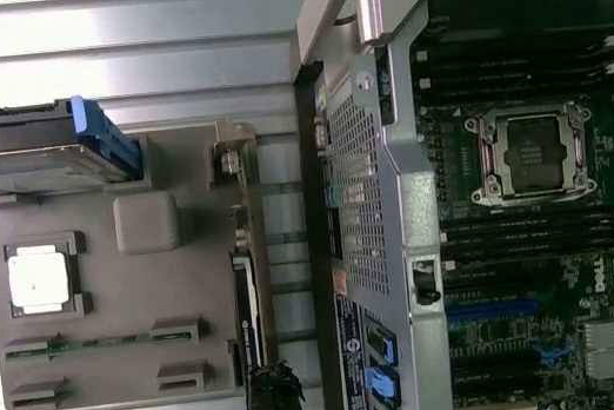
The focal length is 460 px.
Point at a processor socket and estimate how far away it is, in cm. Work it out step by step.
Position in the image: (532, 146)
Opposite edges: (480, 160), (584, 150)
Span in pixels = sqrt((584 - 480)**2 + (160 - 150)**2) = 104 px
Real span ~ 8.4 cm
Depth = focal length * real span / span in pixels = 460 * 8.4 / 104 = 37.2 cm
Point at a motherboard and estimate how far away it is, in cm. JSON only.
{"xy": [522, 119], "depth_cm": 35.3}
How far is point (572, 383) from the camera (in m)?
0.37
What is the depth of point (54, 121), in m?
0.21
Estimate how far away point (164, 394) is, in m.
0.34
